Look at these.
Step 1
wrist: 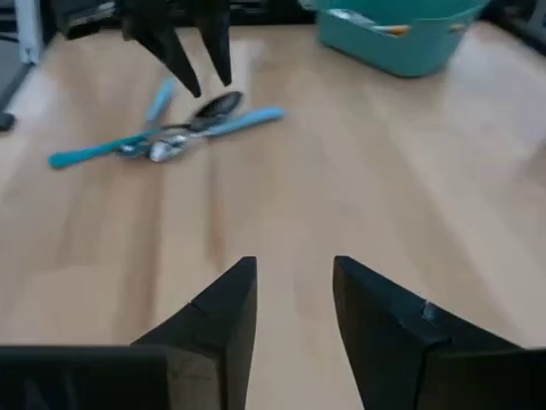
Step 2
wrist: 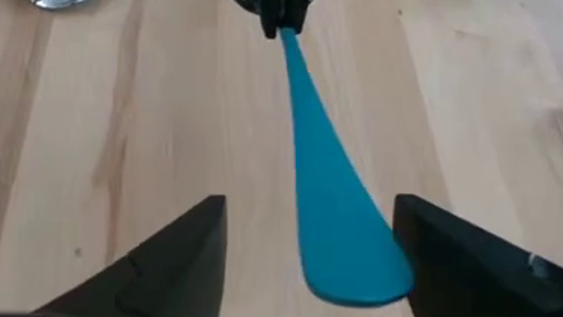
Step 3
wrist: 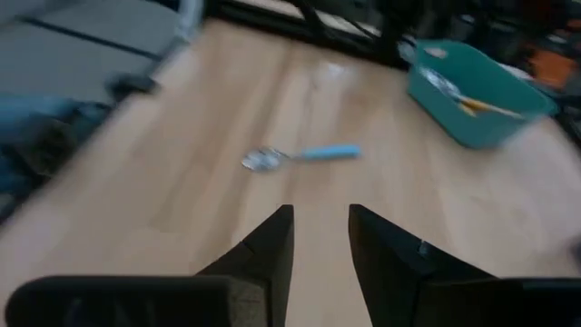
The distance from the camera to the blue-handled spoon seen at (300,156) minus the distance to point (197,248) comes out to 10 centimeters.
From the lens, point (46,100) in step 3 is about 30 centimeters away.
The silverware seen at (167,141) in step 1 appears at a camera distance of 36 centimeters.
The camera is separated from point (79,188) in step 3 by 28 centimeters.
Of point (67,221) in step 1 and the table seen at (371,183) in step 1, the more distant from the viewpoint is the table seen at (371,183) in step 1.
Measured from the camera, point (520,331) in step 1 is 24 centimeters away.
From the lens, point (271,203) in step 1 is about 31 centimeters away.
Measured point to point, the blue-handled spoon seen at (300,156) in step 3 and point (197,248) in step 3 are 17 centimeters apart.
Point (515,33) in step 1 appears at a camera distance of 60 centimeters.
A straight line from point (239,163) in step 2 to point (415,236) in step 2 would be 17 centimeters long.
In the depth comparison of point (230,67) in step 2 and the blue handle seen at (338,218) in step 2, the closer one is the blue handle seen at (338,218) in step 2.
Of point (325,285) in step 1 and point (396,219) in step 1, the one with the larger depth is point (396,219) in step 1.
